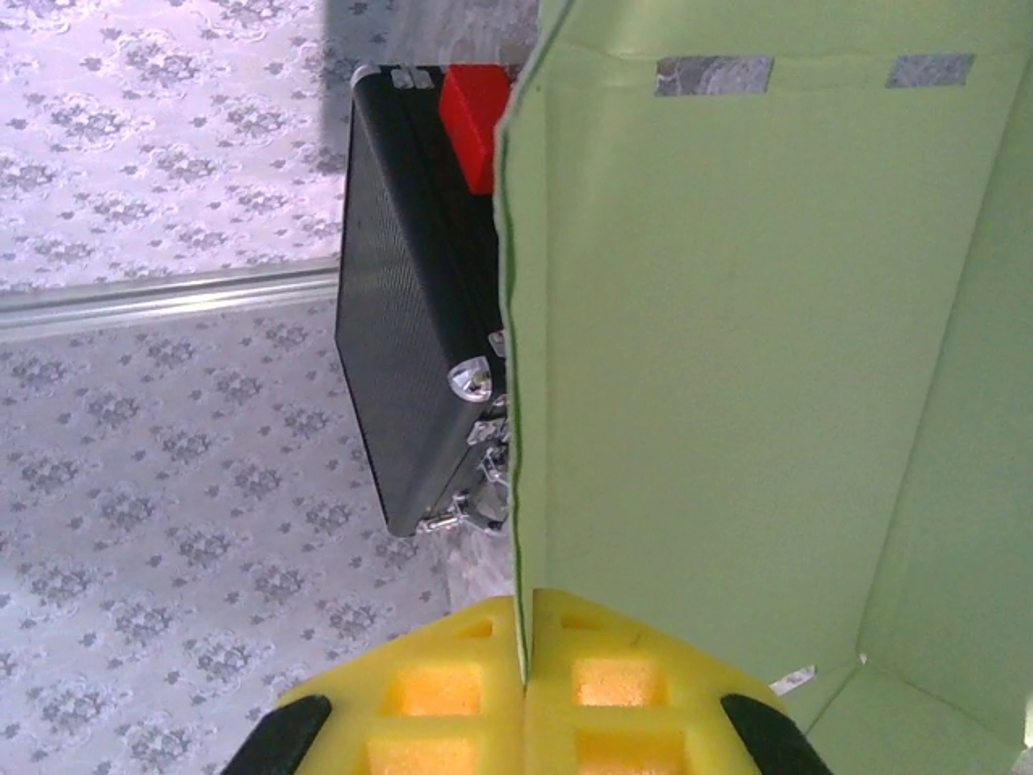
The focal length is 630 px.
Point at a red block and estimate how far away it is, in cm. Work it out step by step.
Pixel: (475, 96)
Edge pixels: (462, 170), (480, 65)
Size in pixels = √((480 − 462)² + (170 − 65)²) = 107 px
Real size ≈ 5.4 cm
Distance from the camera = focal length × real size / size in pixels = 630 × 5.4 / 107 = 31.8 cm
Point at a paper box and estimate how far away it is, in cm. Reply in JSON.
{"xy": [765, 202], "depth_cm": 13.0}
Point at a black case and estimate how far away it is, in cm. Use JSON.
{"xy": [417, 302], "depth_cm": 31.0}
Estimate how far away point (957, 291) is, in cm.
15.0
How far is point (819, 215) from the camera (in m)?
0.135
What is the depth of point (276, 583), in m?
0.672
